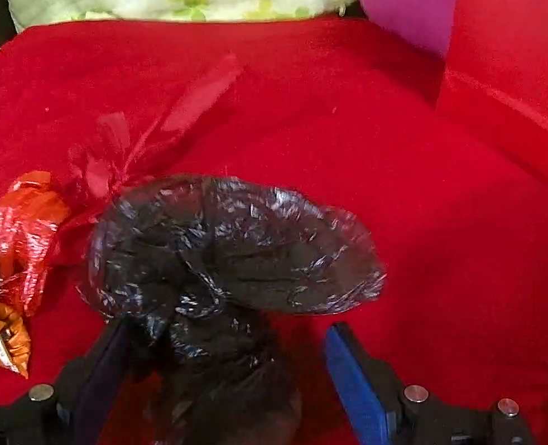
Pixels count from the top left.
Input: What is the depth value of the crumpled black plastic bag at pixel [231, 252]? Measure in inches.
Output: That's 4.6 inches.
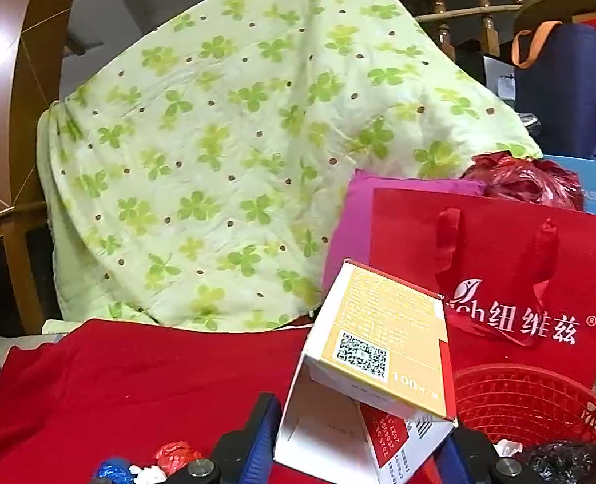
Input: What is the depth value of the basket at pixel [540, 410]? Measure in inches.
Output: That's 12.2 inches.
